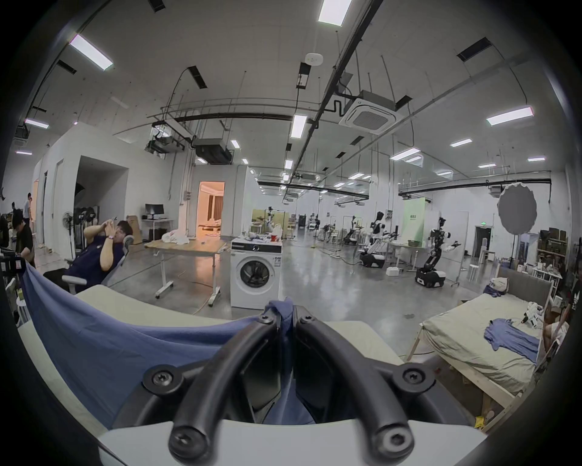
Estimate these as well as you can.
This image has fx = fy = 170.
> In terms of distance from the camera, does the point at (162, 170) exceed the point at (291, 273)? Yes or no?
yes
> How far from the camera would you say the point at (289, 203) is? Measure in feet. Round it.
27
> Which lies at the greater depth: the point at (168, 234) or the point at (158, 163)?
point at (158, 163)
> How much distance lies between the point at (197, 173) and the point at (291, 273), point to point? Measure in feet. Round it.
19
